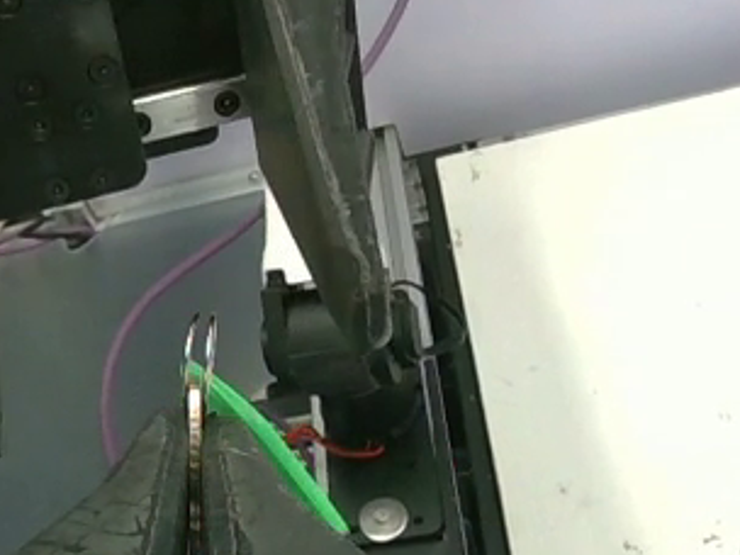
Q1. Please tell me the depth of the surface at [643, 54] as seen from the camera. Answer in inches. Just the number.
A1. 32.1

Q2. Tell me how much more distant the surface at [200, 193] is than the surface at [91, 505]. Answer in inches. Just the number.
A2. 29.4

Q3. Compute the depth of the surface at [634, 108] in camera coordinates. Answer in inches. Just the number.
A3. 32.0

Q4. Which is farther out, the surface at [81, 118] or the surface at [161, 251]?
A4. surface at [161, 251]

